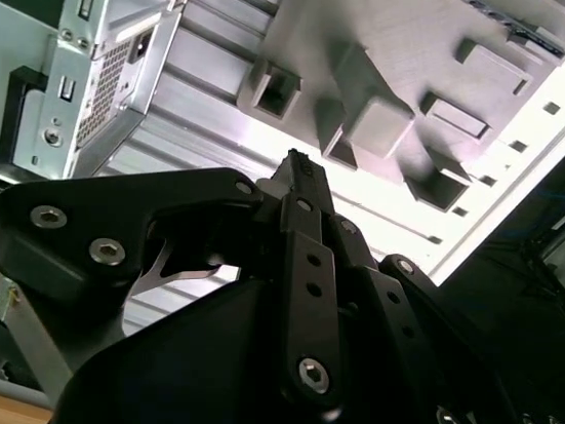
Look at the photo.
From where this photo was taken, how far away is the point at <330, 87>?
Around 33.5 cm
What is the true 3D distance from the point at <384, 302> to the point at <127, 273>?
Around 5.6 cm
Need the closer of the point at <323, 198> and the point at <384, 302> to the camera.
The point at <384, 302>
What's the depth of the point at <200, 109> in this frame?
Around 35.3 cm
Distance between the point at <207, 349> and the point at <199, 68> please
Around 30.5 cm
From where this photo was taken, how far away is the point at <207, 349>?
Around 7.0 cm
